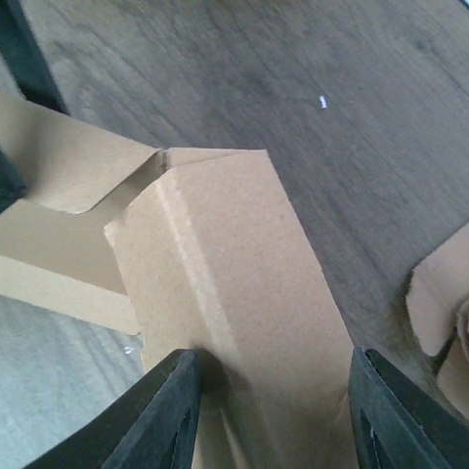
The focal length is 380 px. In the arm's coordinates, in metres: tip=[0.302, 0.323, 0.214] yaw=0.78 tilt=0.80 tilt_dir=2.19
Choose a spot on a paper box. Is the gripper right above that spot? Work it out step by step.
Paper box: pixel (223, 280)
Where the gripper would land: (274, 372)
Error right in the picture ≈ -0.014 m
Error up in the picture ≈ 0.023 m
Picture right, in the arm's axes = (cos(yaw), sin(yaw)) = (cos(0.78), sin(0.78)) = (0.711, 0.703)
Picture up, in the arm's axes = (-sin(yaw), cos(yaw)) = (-0.703, 0.711)
Move = error right · picture right + error up · picture up = -0.014 · (0.711, 0.703) + 0.023 · (-0.703, 0.711) = (-0.026, 0.007) m
New position = tip + move = (0.302, 0.323) + (-0.026, 0.007) = (0.276, 0.330) m
Length of the move = √((-0.026)² + 0.007²) = 0.027 m
Lined up (within 0.02 m)? 0.027 ≥ 0.02, so no
